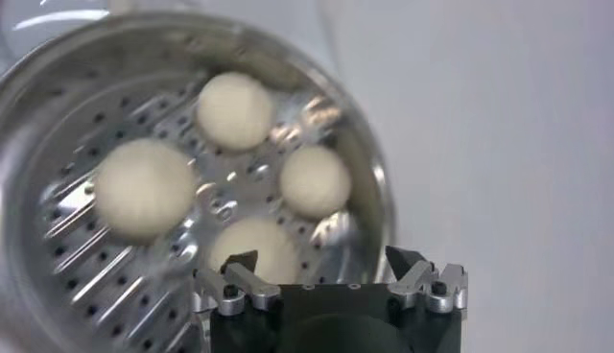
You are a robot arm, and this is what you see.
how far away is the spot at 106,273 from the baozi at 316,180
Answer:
About 18.5cm
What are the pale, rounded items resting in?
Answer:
They are resting in a metal pan with holes in its base.
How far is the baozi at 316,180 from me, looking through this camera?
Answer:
About 29.7cm
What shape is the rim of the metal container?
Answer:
Round, like a circle
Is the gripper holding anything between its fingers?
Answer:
No, its fingers are open and do not appear to be holding anything.
